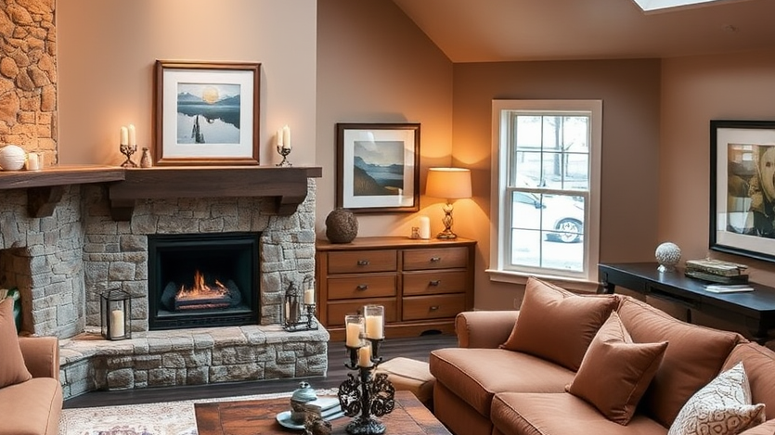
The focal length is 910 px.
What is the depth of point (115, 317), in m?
6.11
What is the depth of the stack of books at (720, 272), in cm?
557.4
